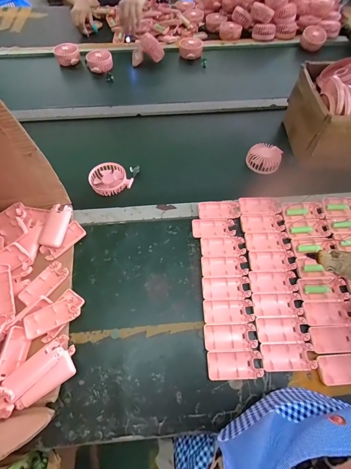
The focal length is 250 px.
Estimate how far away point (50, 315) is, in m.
0.446
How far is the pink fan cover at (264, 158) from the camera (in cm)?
66.3
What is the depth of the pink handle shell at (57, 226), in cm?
53.3
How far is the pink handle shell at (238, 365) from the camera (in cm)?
43.9
